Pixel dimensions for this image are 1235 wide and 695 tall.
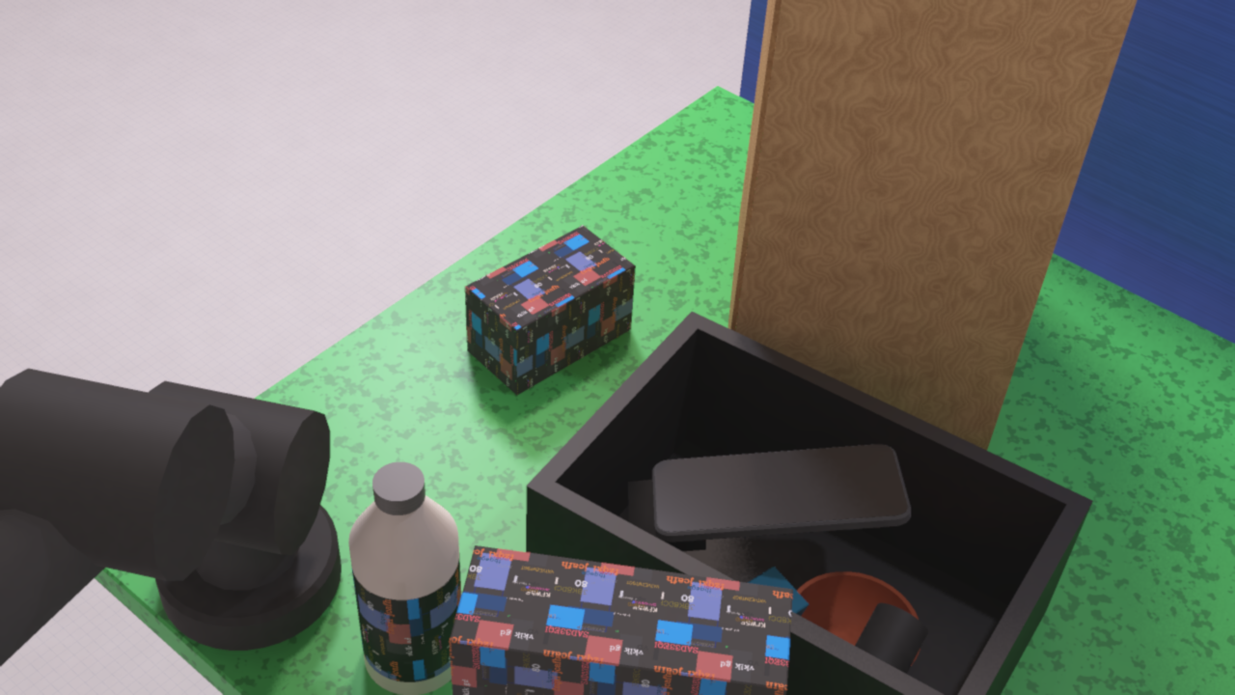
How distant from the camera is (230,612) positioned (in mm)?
934

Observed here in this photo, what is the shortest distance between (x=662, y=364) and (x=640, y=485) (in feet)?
0.277

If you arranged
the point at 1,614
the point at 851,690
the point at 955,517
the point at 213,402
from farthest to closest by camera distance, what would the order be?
the point at 955,517 > the point at 213,402 > the point at 851,690 > the point at 1,614

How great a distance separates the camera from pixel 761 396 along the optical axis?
3.361 feet

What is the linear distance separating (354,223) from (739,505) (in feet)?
5.233

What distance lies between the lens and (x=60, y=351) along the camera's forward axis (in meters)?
2.159

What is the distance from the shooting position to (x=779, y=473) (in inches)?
37.27

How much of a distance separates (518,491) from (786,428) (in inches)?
7.93

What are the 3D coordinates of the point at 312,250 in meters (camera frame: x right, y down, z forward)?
(-0.495, -0.157, 2.349)

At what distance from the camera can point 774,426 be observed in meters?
1.035

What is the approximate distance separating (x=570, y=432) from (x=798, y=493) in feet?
0.775

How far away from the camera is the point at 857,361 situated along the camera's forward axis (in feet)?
3.465

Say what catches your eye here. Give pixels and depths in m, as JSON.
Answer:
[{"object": "box", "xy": [549, 308], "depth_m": 1.101}, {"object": "bottle", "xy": [405, 582], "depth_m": 0.853}]

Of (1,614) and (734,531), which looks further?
(734,531)

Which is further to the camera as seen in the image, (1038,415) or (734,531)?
(1038,415)

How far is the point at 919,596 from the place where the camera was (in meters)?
1.008

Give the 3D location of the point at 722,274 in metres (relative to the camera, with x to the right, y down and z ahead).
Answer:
(0.090, -0.063, 1.246)

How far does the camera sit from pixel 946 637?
0.984m
